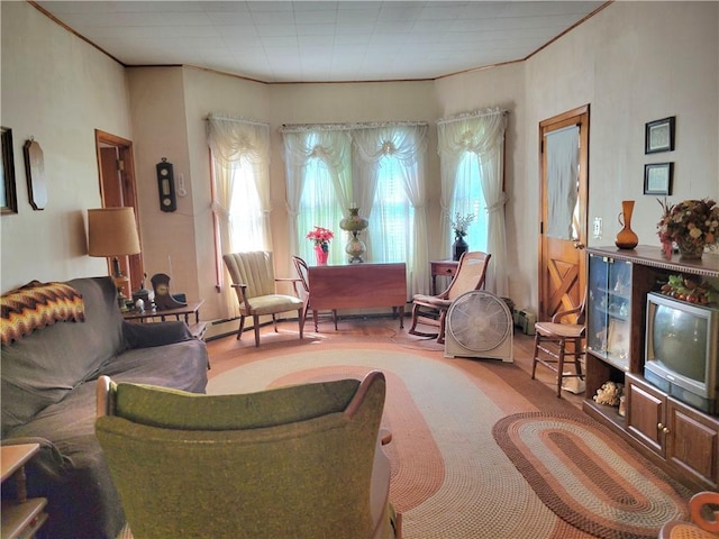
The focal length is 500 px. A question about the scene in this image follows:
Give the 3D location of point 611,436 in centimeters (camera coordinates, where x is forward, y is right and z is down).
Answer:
(278, 141, 93)

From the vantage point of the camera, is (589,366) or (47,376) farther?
(589,366)

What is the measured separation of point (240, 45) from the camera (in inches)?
163

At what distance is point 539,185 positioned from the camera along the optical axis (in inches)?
182

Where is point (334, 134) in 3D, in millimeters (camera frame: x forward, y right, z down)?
(5512, -280, -1500)

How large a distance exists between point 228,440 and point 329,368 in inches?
115

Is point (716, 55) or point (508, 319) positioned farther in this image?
point (508, 319)

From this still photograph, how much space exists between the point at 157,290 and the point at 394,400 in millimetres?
1995

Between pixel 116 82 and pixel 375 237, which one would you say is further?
pixel 375 237

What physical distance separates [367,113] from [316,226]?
139 centimetres

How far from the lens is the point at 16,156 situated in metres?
2.80

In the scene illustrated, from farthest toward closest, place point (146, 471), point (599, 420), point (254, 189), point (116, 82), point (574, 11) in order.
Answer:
point (254, 189), point (116, 82), point (574, 11), point (599, 420), point (146, 471)

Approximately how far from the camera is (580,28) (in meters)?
3.85

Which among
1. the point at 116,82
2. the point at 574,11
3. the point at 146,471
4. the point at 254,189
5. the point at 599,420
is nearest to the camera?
the point at 146,471

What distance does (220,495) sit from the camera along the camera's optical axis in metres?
1.18

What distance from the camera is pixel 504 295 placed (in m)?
5.25

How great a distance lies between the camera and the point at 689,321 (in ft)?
7.27

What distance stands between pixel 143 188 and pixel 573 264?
3975 millimetres

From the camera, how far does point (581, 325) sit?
11.4 feet

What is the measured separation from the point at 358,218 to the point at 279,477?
14.3 feet

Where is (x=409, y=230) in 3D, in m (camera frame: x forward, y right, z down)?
(5.69, 0.57, -0.44)

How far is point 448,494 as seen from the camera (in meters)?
2.28

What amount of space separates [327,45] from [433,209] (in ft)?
7.29
